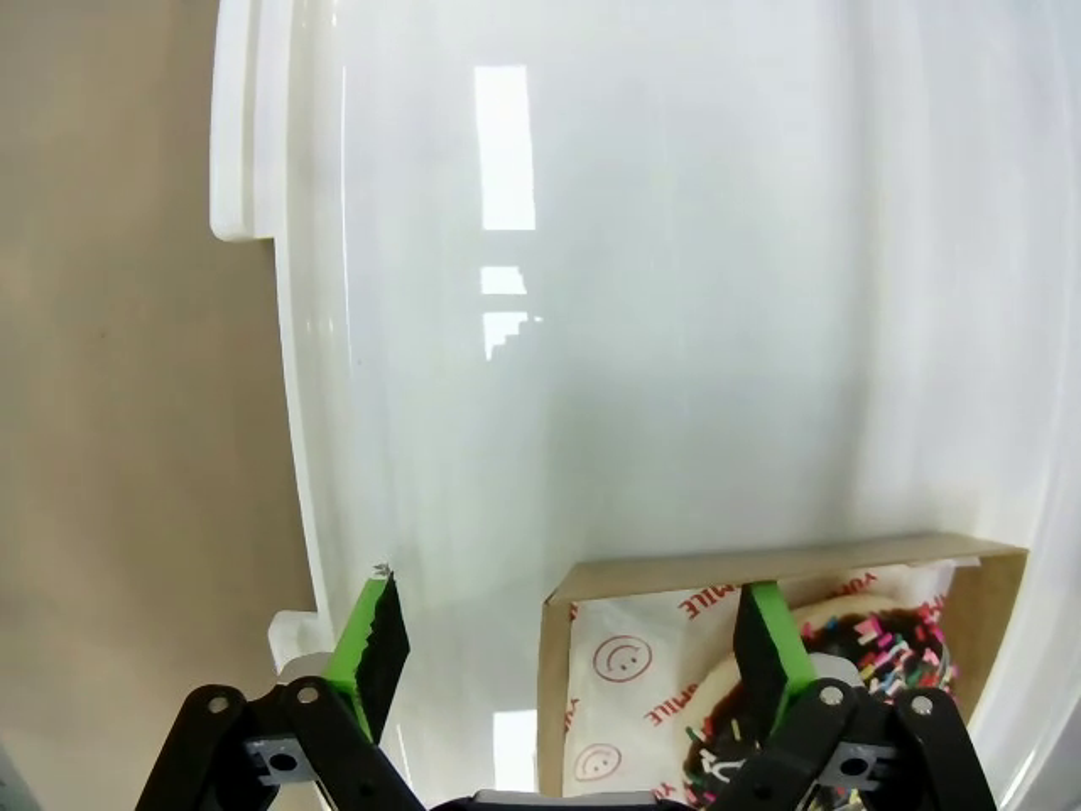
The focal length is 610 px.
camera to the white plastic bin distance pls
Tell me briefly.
About 5.8in from the camera.
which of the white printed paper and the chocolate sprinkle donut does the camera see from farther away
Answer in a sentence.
The white printed paper is farther.
